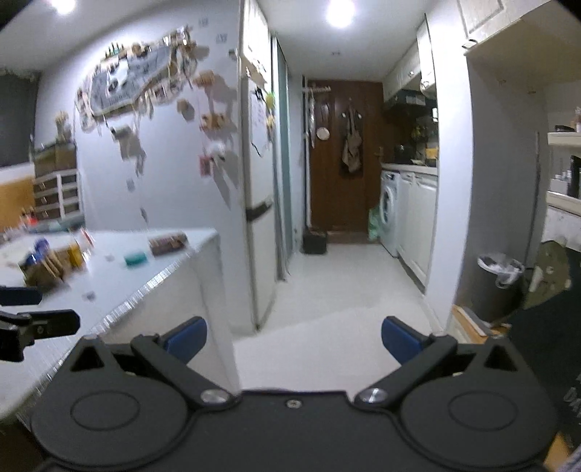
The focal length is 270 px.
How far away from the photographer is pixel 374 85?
9.207 ft

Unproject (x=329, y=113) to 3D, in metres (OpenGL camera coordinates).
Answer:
(0.399, 1.690, -2.965)

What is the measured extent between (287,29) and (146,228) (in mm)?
1747

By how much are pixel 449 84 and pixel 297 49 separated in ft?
4.981

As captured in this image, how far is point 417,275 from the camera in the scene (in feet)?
6.255

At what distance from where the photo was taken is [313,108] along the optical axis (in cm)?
284.4

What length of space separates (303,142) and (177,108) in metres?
1.981

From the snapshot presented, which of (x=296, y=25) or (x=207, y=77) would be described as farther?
(x=296, y=25)

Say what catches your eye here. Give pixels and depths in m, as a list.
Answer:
- gray bin (498, 280): 0.941 m

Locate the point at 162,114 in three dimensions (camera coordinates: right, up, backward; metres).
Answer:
(-0.692, 0.709, -1.135)

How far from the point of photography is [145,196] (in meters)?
1.289

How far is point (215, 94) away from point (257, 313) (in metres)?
1.178

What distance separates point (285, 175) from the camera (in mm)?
2164

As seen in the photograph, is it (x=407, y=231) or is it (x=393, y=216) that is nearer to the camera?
(x=407, y=231)

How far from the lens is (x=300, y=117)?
276.7 centimetres

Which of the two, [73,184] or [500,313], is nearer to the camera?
[500,313]

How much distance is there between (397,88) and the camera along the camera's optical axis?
7.285 feet

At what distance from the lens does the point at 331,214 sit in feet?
10.896
